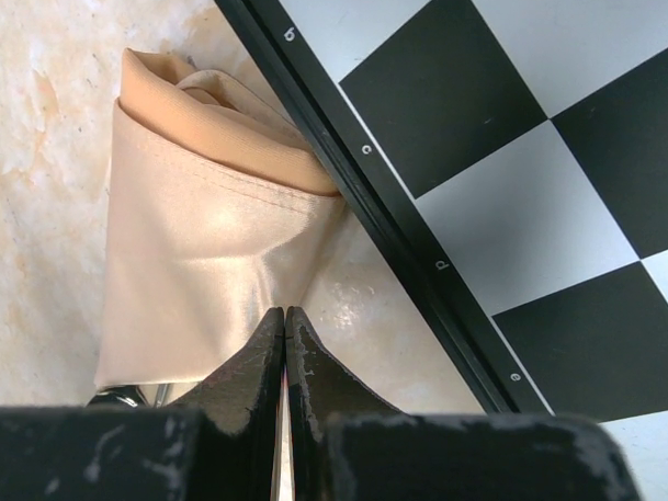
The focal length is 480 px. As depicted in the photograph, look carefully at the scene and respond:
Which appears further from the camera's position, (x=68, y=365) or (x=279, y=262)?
(x=68, y=365)

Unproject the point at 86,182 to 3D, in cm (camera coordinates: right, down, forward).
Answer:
(-11.5, -3.2, 21.1)

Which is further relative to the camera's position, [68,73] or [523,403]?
[68,73]

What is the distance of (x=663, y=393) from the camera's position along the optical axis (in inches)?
4.42

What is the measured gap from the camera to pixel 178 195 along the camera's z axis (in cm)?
15.0

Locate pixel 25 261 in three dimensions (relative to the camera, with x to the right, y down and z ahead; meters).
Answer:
(-0.178, 0.006, 0.260)

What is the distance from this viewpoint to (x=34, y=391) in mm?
316

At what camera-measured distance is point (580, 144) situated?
0.333 ft

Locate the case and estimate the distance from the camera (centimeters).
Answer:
(195, 259), 15.8 centimeters

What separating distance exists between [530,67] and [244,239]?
0.299 feet

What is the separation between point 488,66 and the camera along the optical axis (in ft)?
0.341

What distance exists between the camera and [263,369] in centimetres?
9.1

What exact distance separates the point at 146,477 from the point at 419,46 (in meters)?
0.104

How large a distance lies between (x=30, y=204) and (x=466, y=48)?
9.12 inches

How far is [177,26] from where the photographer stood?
0.523 ft

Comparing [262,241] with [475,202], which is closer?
[475,202]

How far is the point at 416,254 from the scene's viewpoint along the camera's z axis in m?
0.128

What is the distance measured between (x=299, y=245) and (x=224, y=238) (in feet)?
0.081
